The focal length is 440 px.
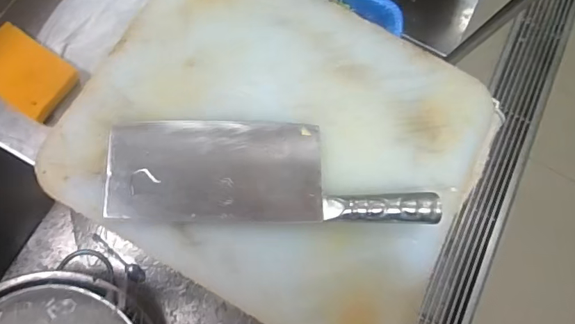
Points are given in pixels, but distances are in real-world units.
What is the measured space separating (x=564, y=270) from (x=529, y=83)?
0.70 metres

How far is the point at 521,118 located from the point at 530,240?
54.2 cm

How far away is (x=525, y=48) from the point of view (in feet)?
5.40

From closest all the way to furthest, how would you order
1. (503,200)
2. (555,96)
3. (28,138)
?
(28,138) < (503,200) < (555,96)

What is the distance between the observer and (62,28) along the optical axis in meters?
0.48

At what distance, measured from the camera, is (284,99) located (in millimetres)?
469

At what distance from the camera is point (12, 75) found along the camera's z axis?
0.43 metres

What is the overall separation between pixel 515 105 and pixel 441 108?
1296 mm

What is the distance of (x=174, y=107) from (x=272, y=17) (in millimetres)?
151

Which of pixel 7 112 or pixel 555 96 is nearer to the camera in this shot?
pixel 7 112

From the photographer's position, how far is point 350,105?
0.49 meters

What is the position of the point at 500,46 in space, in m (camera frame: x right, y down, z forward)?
(0.750, -0.416, 1.652)

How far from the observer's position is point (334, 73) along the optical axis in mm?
491

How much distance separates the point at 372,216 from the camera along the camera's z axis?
43.8cm

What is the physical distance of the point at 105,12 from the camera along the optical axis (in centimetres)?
50.3

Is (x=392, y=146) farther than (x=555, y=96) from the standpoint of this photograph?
No

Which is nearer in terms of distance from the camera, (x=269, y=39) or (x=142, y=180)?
(x=142, y=180)

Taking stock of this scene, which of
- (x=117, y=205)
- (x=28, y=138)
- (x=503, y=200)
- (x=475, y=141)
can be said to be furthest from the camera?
(x=503, y=200)

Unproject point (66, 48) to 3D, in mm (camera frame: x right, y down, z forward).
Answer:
(-257, -132, 480)

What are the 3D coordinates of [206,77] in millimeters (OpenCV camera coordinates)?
(-89, -91, 464)

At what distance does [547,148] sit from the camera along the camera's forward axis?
217.8cm

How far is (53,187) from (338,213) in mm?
275

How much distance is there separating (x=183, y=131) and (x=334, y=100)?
0.17 metres
